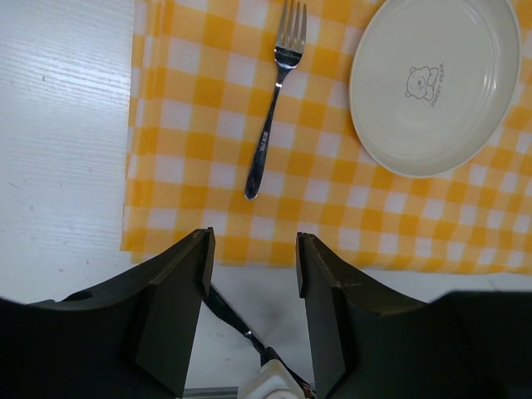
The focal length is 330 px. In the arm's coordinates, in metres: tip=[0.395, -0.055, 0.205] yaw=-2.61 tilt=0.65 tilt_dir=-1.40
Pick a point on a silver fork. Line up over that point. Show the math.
Silver fork: at (291, 35)
Where the gripper would land: (212, 168)
Offset right in the picture: about 0.075 m
Offset up in the picture: about 0.121 m
Picture right, in the arm's axes = (cos(yaw), sin(yaw)) = (cos(-2.61), sin(-2.61)) = (-0.862, -0.507)
Picture up, in the arm's axes = (-sin(yaw), cos(yaw)) = (0.507, -0.862)
Move = offset right * picture right + offset up * picture up = 0.075 * (-0.862, -0.507) + 0.121 * (0.507, -0.862) = (-0.003, -0.142) m
Target = tip + move = (0.395, -0.055) + (-0.003, -0.142) = (0.392, -0.197) m
Length of the move = sqrt((-0.003)^2 + (-0.142)^2) = 0.142 m
Lined up before moving (within 0.02 m)? 0.142 >= 0.02, so no
